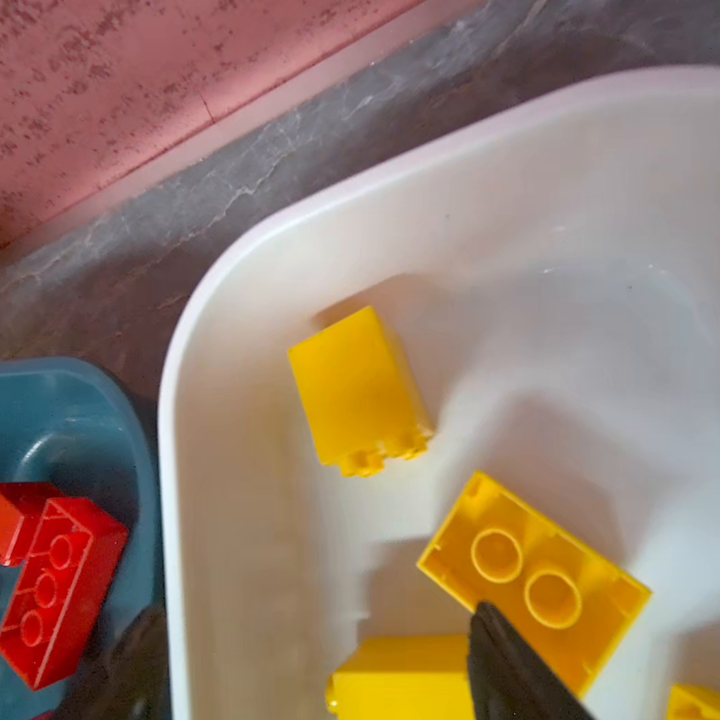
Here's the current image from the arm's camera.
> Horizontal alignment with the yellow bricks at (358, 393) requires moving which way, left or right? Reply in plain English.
To grasp the yellow bricks at (358, 393), the jaws have to slide right.
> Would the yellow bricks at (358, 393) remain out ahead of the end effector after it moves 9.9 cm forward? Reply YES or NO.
NO
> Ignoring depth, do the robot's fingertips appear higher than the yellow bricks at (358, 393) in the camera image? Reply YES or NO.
NO.
